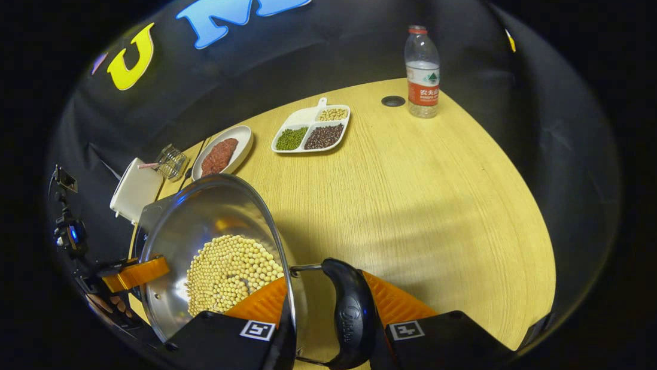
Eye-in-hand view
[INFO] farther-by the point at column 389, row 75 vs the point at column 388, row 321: 40.0 centimetres
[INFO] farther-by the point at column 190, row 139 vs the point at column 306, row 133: 23.7 centimetres
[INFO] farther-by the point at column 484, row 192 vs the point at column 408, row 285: 2.9 centimetres
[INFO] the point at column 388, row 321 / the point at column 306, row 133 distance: 36.7 centimetres
